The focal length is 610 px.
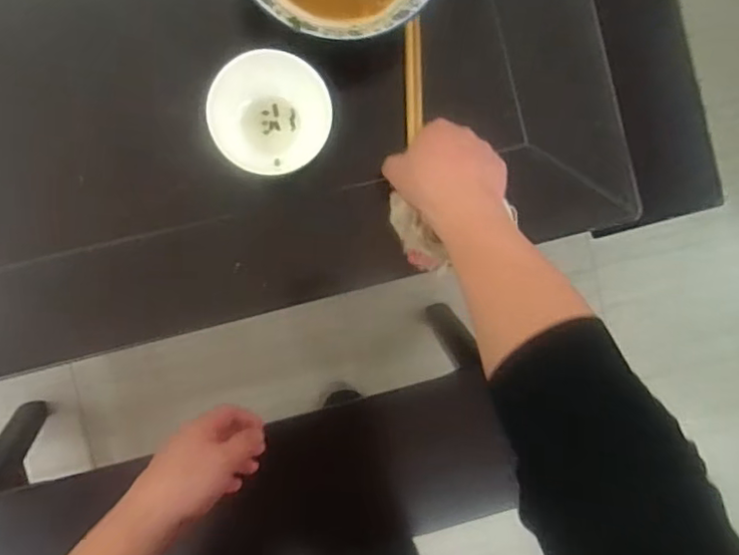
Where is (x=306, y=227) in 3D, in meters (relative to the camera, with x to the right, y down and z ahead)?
(-0.063, -0.049, 0.607)

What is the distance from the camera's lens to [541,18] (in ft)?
2.094

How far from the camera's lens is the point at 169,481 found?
465mm

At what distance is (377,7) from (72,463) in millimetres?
1104

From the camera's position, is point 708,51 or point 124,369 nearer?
point 124,369

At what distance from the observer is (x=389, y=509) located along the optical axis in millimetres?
1052

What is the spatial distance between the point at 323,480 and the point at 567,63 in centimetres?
79.6

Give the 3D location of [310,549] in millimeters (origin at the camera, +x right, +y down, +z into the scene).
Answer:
(-106, 485, 1063)

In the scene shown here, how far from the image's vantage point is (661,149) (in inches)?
39.20

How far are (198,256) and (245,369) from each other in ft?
2.730

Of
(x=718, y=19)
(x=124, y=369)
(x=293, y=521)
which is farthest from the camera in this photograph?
(x=718, y=19)

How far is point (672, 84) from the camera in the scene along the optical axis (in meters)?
0.970

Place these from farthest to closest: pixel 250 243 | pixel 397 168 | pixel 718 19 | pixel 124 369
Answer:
pixel 718 19, pixel 124 369, pixel 250 243, pixel 397 168

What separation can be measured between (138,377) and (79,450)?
188mm

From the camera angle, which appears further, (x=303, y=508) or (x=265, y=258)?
(x=303, y=508)

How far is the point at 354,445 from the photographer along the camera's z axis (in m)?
1.094

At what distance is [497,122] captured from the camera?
0.644 m

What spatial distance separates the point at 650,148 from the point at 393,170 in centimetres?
63.0

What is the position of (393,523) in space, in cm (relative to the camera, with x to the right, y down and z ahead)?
(4.1, 43.0, 104.6)

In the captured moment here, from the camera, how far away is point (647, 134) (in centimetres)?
99.7

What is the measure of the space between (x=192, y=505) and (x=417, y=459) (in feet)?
2.126

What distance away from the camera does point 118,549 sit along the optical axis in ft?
1.381

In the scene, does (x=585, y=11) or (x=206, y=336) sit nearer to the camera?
(x=585, y=11)
